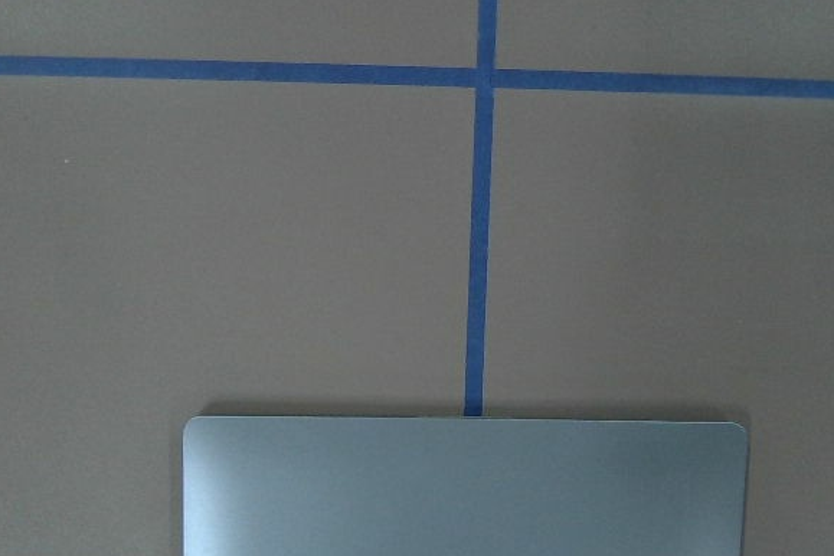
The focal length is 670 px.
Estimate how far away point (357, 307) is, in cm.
36.6
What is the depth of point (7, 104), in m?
0.354
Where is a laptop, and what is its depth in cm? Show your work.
Pixel: (442, 552)
Endpoints: (185, 550), (739, 550)
Apparent span = 739 - 185 = 554 px
Real span: about 30.6 cm
Depth = focal length * real span / apparent span = 670 * 30.6 / 554 = 37.0 cm
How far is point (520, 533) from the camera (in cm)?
36.7
